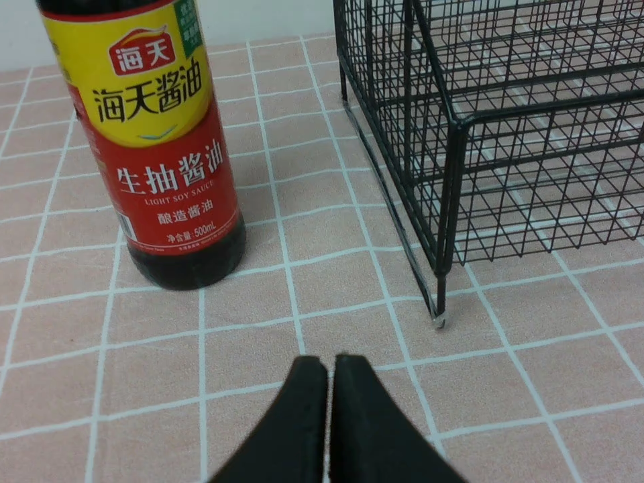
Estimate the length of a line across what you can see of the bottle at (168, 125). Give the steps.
Actual size ≈ 6.6 cm
Endpoints: (93, 153), (218, 108)
Size in pixels = √((218 - 93)² + (153 - 108)²) = 133 px
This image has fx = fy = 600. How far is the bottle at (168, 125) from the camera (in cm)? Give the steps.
Distance = focal length × actual size / size in pixels = 600 × 6.6 / 133 = 29.8 cm
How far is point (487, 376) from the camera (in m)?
0.313
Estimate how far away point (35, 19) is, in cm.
55.2
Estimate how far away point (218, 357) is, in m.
0.332
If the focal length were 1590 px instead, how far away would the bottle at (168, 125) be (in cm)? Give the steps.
Distance = focal length × actual size / size in pixels = 1590 × 6.6 / 133 = 78.9 cm
